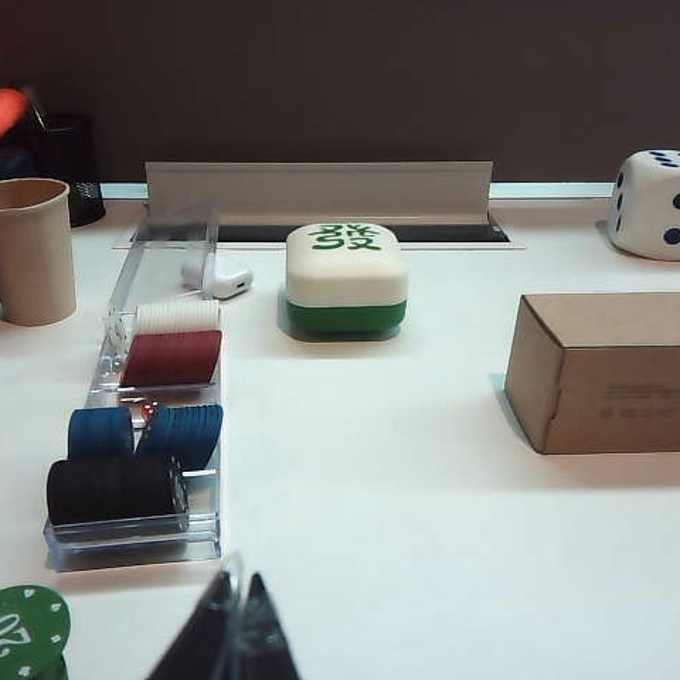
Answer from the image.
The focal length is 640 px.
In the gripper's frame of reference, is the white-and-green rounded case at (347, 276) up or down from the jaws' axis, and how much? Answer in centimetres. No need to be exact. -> 9 cm down
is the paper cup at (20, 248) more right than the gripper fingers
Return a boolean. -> False
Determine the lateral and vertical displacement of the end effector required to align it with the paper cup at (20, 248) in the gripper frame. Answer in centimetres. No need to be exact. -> 19 cm left; 8 cm down
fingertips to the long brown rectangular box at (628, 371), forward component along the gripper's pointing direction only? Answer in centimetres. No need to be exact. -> ~22 cm
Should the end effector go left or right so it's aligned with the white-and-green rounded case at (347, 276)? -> Right
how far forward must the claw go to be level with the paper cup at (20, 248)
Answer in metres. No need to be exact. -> ~0.36 m
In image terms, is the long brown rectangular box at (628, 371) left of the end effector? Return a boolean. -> False
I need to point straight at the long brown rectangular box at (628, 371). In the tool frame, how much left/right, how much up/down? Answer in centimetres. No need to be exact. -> 17 cm right; 9 cm down
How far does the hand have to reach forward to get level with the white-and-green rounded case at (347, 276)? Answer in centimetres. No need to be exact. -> ~34 cm
